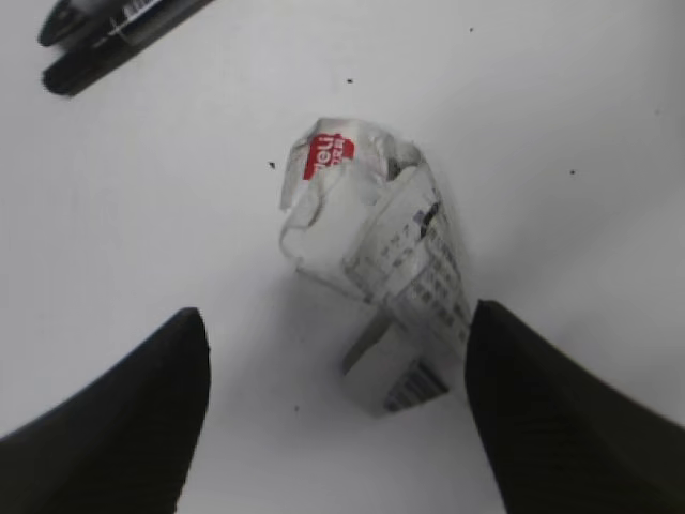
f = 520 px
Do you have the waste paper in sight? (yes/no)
Yes
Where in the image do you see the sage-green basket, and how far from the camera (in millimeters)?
No sage-green basket in view
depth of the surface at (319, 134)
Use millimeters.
157 millimeters
